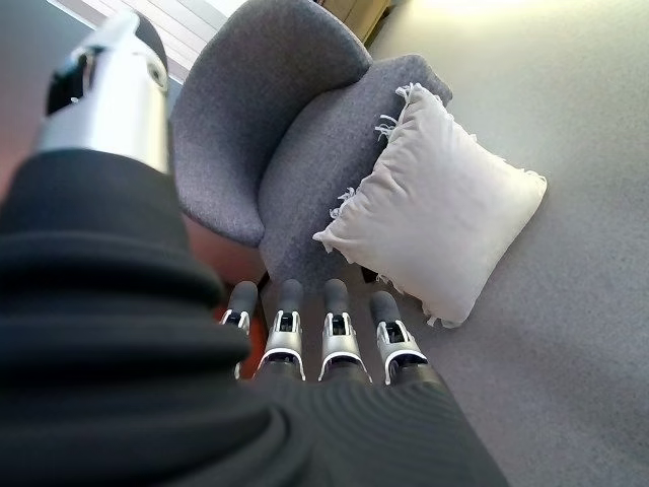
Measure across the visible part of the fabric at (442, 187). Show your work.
True size ≈ 35.1 cm
Opposite edges: (386, 277), (474, 138)
Size in the image = sqrt((474 - 386)^2 + (277 - 138)^2) = 165 px
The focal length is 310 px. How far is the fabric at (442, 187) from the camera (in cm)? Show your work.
Distance from the camera = focal length * true size / size in the image = 310 * 35.1 / 165 = 65.9 cm
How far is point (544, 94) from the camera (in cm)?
85.0
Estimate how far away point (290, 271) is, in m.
0.79
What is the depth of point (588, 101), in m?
0.75
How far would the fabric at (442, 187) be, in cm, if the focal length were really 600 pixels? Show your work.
Distance from the camera = focal length * true size / size in the image = 600 * 35.1 / 165 = 127.6 cm
